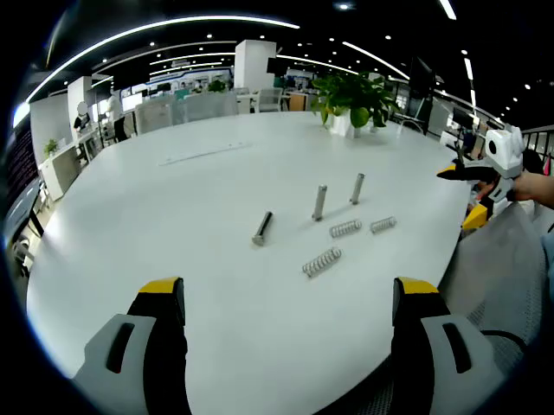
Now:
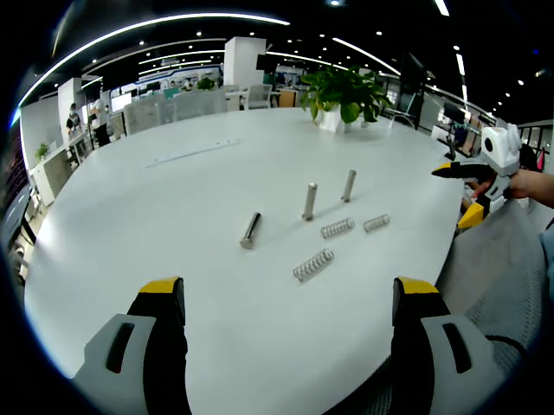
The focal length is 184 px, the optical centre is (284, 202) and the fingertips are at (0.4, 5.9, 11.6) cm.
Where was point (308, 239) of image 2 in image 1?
[317, 238]
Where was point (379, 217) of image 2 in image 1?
[386, 219]
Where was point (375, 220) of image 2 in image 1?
[381, 221]
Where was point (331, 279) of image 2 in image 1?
[338, 277]
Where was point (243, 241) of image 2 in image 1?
[255, 238]
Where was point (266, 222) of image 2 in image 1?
[277, 220]
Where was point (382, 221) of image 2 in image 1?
[388, 223]
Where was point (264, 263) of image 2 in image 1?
[273, 260]
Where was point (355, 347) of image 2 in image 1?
[357, 347]
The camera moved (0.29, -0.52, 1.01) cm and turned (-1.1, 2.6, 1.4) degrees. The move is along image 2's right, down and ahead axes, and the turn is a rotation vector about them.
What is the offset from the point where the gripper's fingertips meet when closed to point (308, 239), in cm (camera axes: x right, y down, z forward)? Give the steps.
Match in image 1: (317, 238)
Lens distortion: small
Without the rotation = (317, 238) rotated by (1.1, -2.6, -1.4) degrees = (309, 233)
Parallax in y = 233 - 239 = -6 px, too small to triangulate
Depth by eye ≈ 23.9 cm
Right of the camera = (x - centre x) × depth / focal length = (308 - 284) × 23.9 / 184 = 3.1 cm
Down from the camera = (y - centre y) × depth / focal length = (239 - 202) × 23.9 / 184 = 4.8 cm
Offset = (right, down, depth) - fingertips = (3.1, 4.8, 23.9) - (0.4, 5.9, 11.6) = (2.7, -1.1, 12.3) cm
Between the fingers? no
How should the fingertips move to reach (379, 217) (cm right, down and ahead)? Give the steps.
Match in image 1: (386, 219)
Lens distortion: too large to triangulate
Depth by eye ≈ 26.4 cm
Right of the camera ≈ 15.2 cm
Down from the camera ≈ 2.4 cm
Offset = (right, down, depth) - fingertips = (15.2, 2.4, 26.4) - (0.4, 5.9, 11.6) = (14.8, -3.5, 14.8) cm
Between the fingers? no
